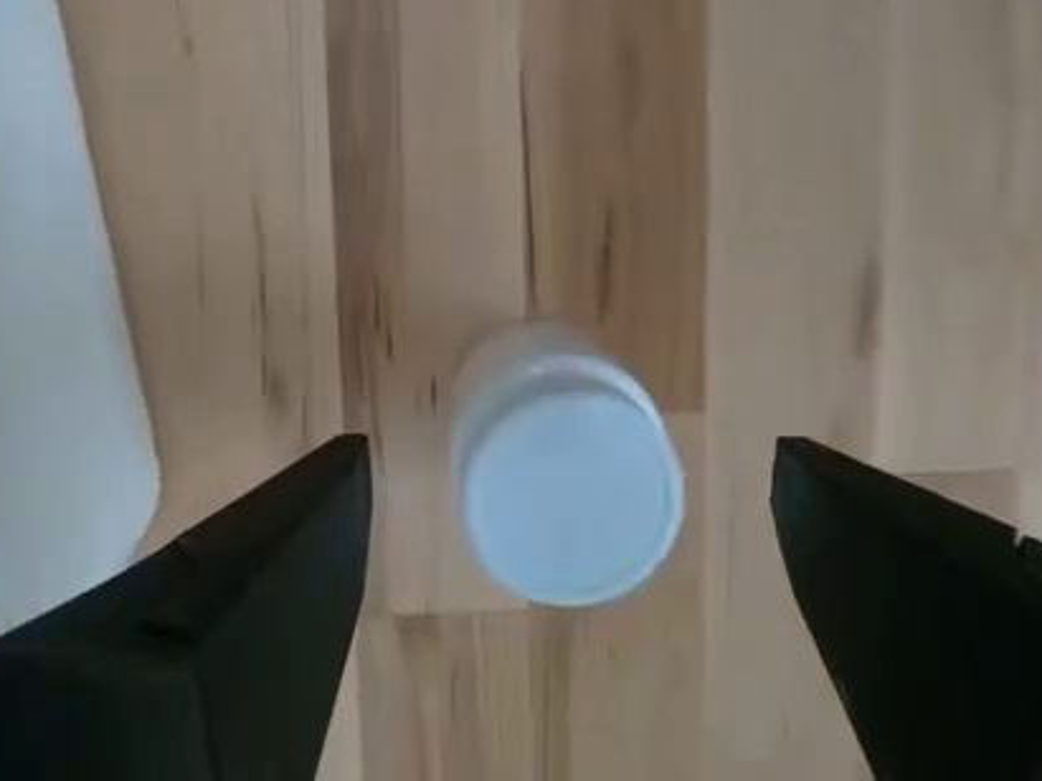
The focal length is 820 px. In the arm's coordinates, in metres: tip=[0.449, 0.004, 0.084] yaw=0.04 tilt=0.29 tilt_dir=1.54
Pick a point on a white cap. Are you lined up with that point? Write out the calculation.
White cap: at (569, 460)
Going straight down, the gripper lands at: (571, 441)
Gap right in the picture ~ -0.001 m
Gap up in the picture ~ -0.003 m
Picture right, in the arm's axes = (cos(yaw), sin(yaw)) = (cos(0.04), sin(0.04)) = (0.999, 0.040)
Picture up, in the arm's axes = (-sin(yaw), cos(yaw)) = (-0.040, 0.999)
Move = gap right * picture right + gap up * picture up = -0.001 * (0.999, 0.040) + (-0.003) * (-0.040, 0.999) = (-0.001, -0.003) m
New position = tip + move = (0.449, 0.004) + (-0.001, -0.003) = (0.448, 0.001) m
Length of the move = sqrt((-0.001)**2 + (-0.003)**2) = 0.003 m
Lined up (within 0.02 m)? 0.003 < 0.02, so yes
